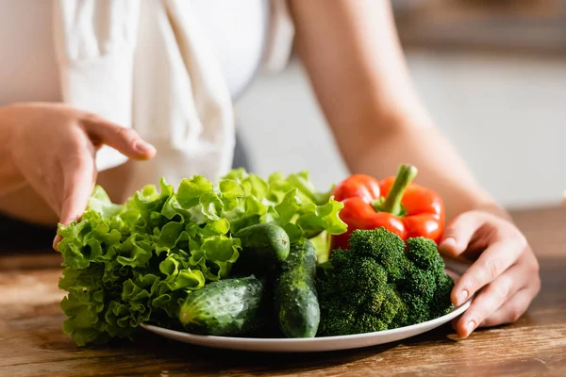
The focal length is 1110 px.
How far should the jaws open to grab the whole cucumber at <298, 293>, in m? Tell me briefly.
About 0.029 m, judging by the image.

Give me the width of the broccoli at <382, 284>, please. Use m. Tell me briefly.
Looks like 0.094 m.

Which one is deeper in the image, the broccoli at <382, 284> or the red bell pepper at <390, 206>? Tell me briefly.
the red bell pepper

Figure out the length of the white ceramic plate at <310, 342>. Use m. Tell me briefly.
Best guess, 0.224 m.

